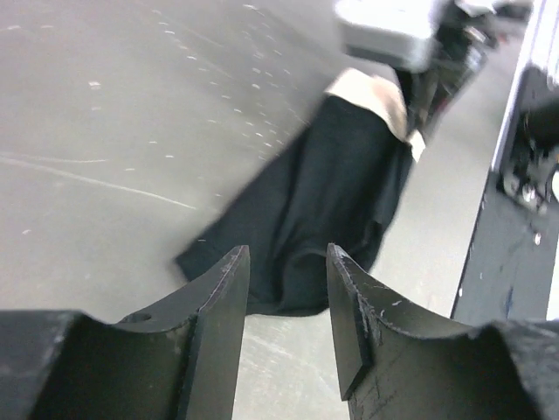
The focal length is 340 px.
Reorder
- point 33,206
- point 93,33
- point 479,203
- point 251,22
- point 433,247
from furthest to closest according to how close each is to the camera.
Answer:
point 479,203 > point 433,247 > point 251,22 > point 93,33 > point 33,206

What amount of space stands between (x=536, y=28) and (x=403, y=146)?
0.379 m

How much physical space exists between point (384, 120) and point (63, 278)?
27.5 cm

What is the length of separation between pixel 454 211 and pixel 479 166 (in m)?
0.069

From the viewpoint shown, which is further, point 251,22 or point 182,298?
point 251,22

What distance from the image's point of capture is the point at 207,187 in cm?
27.4

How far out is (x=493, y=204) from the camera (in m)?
0.377

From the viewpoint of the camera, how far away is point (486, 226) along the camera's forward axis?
0.367m

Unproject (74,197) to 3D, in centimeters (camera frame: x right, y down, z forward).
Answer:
(-14.8, -0.9, 24.0)

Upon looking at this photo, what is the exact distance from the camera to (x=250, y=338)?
10.30 inches

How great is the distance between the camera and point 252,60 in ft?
1.019

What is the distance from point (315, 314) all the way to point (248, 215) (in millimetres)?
96

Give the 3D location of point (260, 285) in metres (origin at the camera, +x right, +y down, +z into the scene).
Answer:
(-0.017, 0.056, 0.256)

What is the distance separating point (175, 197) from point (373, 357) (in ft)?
0.737

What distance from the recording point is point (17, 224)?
0.225 m

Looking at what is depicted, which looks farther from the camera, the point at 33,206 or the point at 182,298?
the point at 33,206

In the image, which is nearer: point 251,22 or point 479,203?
point 251,22

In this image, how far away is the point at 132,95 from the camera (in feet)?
0.877

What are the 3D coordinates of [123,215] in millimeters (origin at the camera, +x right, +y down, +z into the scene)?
(-117, 4, 249)

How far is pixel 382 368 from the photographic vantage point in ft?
0.200

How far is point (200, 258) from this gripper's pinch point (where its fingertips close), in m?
0.119

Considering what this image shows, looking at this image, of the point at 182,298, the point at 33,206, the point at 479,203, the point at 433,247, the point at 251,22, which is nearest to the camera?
the point at 182,298

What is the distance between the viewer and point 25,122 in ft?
0.782

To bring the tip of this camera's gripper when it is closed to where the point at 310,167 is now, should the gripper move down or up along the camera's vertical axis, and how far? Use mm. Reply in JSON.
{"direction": "up", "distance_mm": 55}

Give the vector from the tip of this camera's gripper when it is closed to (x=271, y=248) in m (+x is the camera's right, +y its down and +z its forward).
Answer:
(-0.011, 0.010, 0.119)

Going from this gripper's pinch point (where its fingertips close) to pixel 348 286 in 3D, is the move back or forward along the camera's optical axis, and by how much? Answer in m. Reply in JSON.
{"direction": "back", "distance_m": 0.052}

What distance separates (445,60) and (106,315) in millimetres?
267
